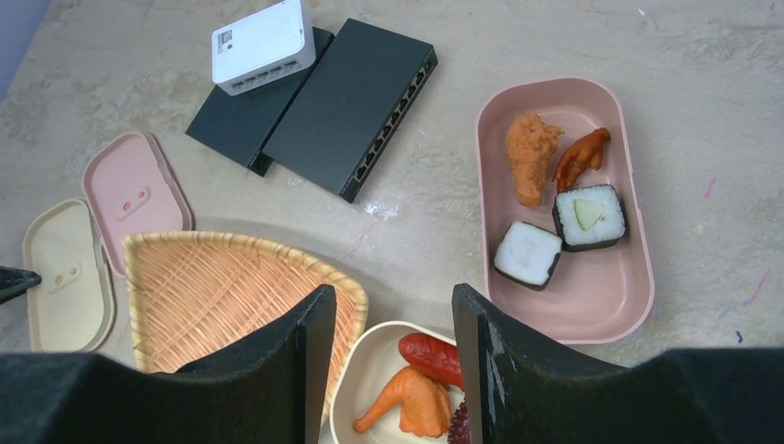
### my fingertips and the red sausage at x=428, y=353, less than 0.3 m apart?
Yep

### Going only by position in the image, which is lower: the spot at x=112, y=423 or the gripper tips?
The spot at x=112, y=423

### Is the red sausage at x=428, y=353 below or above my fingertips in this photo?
Below

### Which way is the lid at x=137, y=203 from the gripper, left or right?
Left

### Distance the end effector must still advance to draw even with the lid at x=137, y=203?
9.3 in

